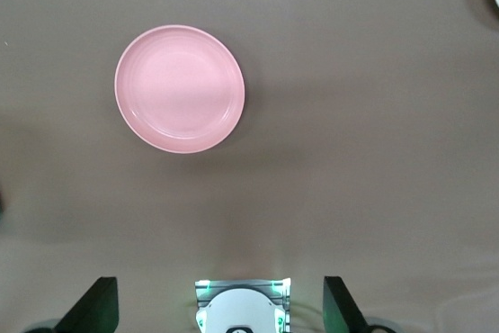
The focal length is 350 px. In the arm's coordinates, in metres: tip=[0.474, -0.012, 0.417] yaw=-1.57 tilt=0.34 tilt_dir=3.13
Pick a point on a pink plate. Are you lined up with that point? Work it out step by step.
Pink plate: at (180, 89)
Spot straight below the gripper: (237, 81)
Offset right in the image ≈ -0.091 m
Offset up in the image ≈ -0.013 m
Image right, in the arm's axes = (cos(yaw), sin(yaw)) = (cos(-1.57), sin(-1.57)) = (0.001, -1.000)
Image up, in the arm's axes = (-sin(yaw), cos(yaw)) = (1.000, 0.001)
Move = offset right · image right + offset up · image up = -0.091 · (0.001, -1.000) + (-0.013) · (1.000, 0.001) = (-0.013, 0.091) m
New position = tip + move = (0.474, -0.012) + (-0.013, 0.091) = (0.461, 0.079) m
Distance to move = √((-0.013)² + 0.091²) = 0.092 m
Lined up (within 0.02 m)? 0.092 ≥ 0.02, so no
